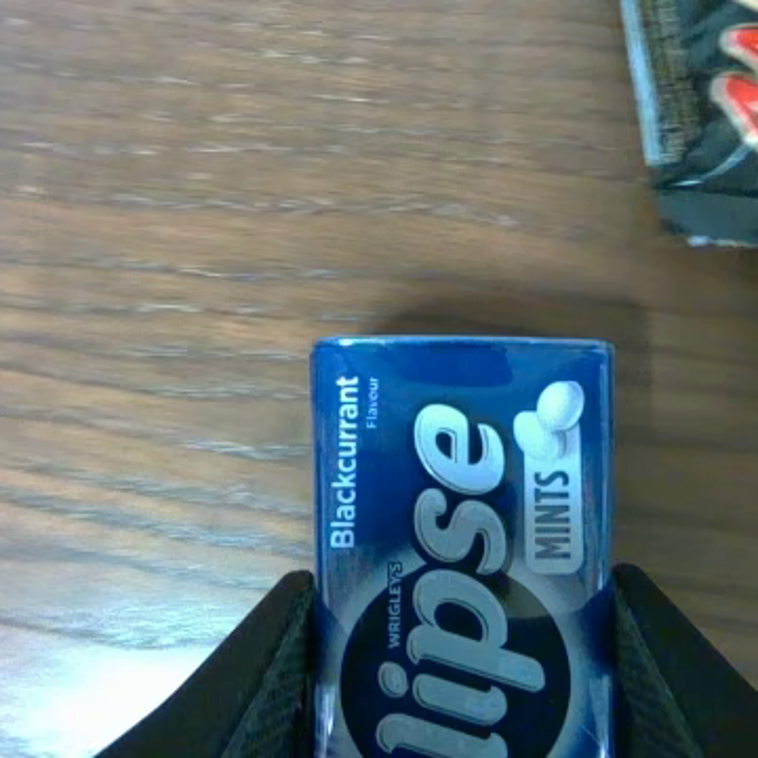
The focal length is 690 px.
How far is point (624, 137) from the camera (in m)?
0.115
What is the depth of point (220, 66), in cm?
11.9
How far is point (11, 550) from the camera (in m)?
0.107
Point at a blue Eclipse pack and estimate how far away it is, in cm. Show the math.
Pixel: (460, 420)
Edge pixels: (318, 547), (609, 547)
Apparent size = 609 − 318 = 291 px
Actual size ≈ 3.4 cm
Distance from the camera = focal length × actual size / apparent size = 690 × 3.4 / 291 = 8.1 cm
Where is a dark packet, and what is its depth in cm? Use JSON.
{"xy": [735, 62], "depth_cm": 9.5}
